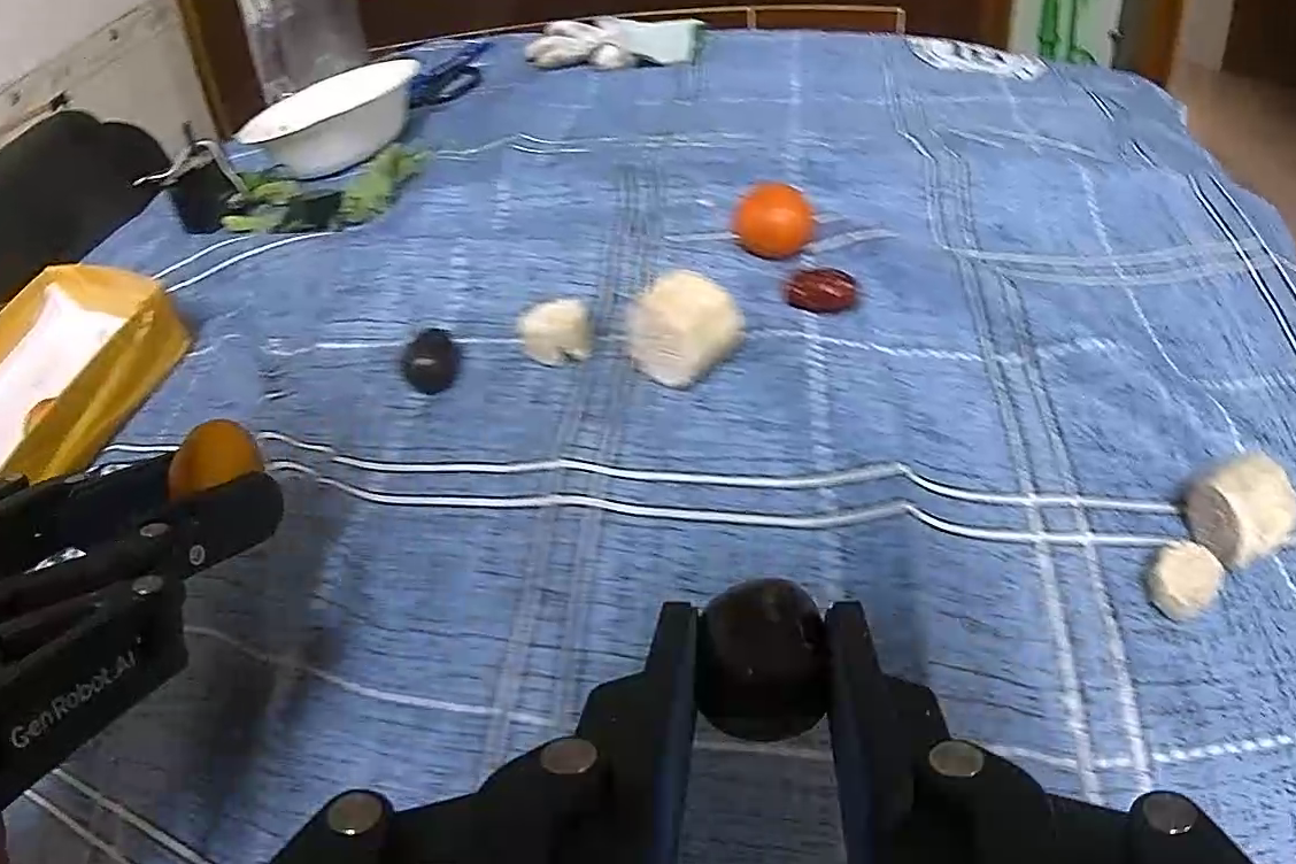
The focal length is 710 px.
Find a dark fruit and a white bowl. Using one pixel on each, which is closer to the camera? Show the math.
Dark fruit: at (761, 677), depth ~ 10.3 cm
White bowl: at (326, 128), depth ~ 38.9 cm
Compare the depths: 10.3 < 38.9
Answer: dark fruit
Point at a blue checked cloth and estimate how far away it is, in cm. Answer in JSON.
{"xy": [1080, 319], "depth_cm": 27.0}
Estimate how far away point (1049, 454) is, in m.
0.225
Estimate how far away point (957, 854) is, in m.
0.062
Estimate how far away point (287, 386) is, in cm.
26.5
